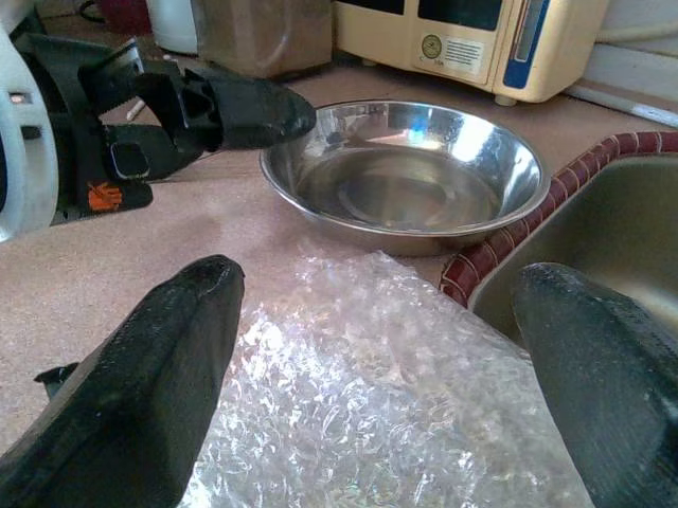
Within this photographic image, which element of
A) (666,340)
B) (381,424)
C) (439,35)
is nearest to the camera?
(666,340)

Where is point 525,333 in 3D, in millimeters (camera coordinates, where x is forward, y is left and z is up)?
(98, -44, -20)

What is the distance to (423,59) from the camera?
366 mm

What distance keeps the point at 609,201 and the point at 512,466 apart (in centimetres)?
30.6

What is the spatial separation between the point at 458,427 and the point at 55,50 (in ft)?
0.56

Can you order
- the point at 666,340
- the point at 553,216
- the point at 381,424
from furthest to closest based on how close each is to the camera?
1. the point at 553,216
2. the point at 381,424
3. the point at 666,340

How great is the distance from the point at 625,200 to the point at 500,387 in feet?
0.99

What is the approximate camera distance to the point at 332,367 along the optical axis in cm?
12.8

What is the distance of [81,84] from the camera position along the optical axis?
0.14 meters

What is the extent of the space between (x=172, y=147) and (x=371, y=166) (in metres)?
0.14

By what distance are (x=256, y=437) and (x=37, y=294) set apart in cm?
14.5

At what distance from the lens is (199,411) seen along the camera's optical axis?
0.246 ft

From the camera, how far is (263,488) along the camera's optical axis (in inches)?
4.42

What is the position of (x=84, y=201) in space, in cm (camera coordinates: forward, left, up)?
(14.3, 8.6, 1.6)

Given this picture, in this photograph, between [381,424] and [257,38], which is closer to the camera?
[381,424]

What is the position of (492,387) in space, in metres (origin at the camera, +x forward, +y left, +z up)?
(0.116, -0.043, -0.038)

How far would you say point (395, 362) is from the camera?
0.414 feet

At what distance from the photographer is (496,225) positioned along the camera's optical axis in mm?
200

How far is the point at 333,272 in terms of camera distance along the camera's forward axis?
15.2cm

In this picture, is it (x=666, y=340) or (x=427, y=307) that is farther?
(x=427, y=307)

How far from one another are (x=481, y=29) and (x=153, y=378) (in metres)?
0.35

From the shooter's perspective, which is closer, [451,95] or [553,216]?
[553,216]

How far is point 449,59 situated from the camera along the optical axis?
0.35 metres
